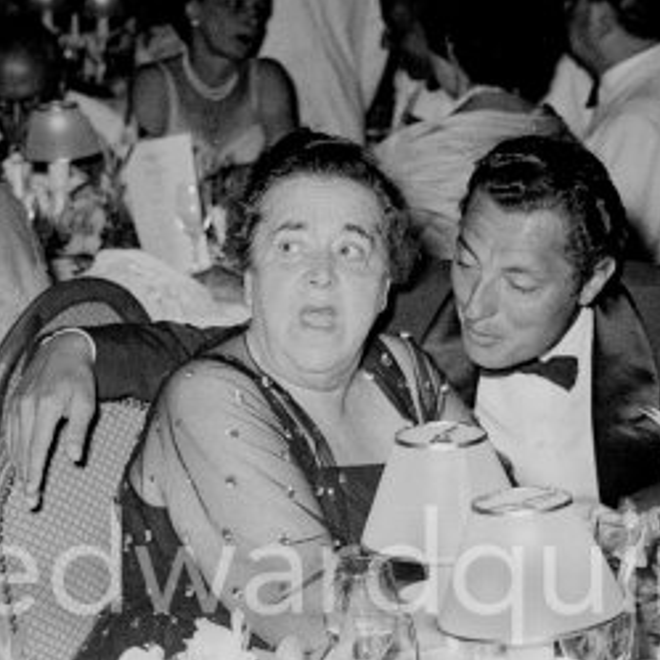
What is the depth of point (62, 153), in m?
4.355
